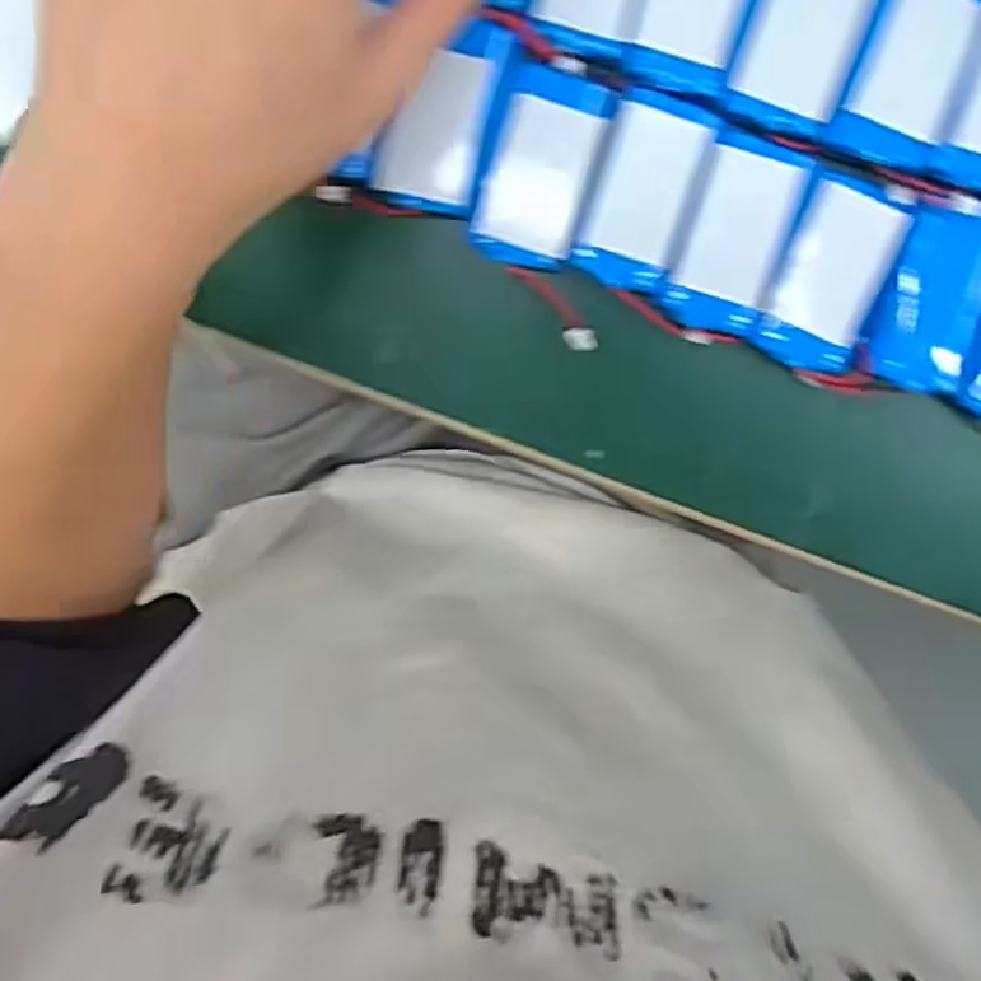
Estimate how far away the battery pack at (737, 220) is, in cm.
30.8
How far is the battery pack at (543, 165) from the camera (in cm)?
30.7
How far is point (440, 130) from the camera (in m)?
0.303
